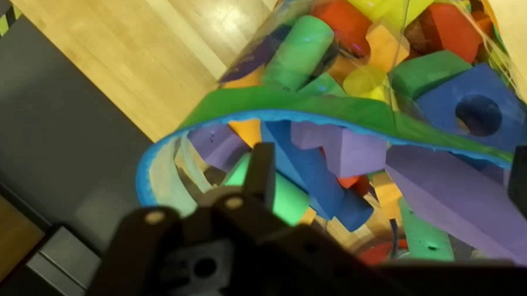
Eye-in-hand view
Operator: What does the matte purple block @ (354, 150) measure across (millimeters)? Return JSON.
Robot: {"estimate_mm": 42}
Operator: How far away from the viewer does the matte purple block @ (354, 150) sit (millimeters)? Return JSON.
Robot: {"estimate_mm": 290}
